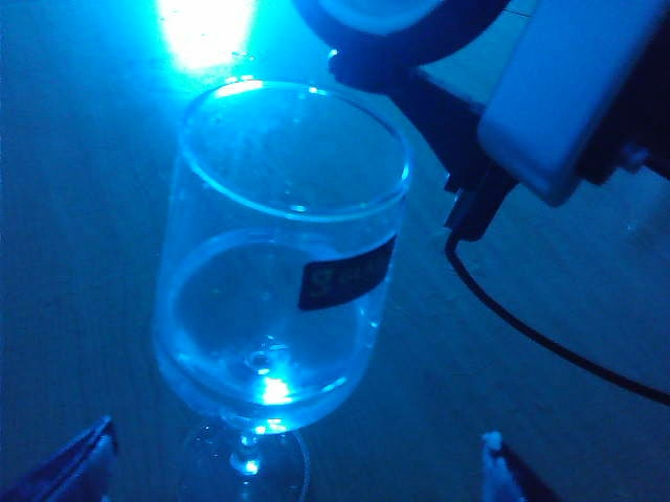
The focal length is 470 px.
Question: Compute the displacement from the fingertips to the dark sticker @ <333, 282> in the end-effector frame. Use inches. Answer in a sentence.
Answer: Relative to the gripper's fingertips, the dark sticker @ <333, 282> is positioned 0.3 inches to the right, 0.8 inches up and 1.1 inches forward.

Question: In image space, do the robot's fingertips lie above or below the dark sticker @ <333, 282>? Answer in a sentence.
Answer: The robot's fingertips appear below the dark sticker @ <333, 282> in the image.

